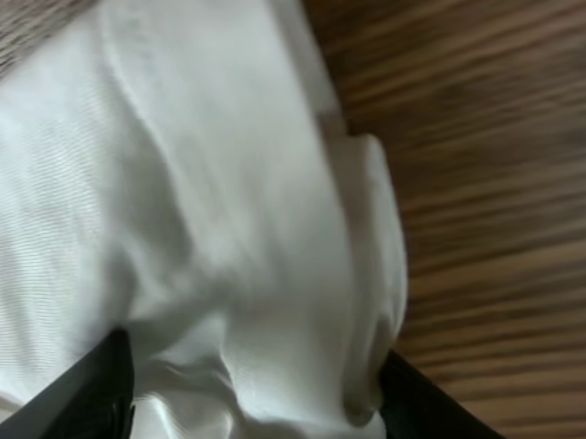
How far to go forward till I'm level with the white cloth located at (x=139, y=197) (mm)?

12 mm

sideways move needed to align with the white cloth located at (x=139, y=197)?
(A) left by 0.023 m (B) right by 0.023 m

A

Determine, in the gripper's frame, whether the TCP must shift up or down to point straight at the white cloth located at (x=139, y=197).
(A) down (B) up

B

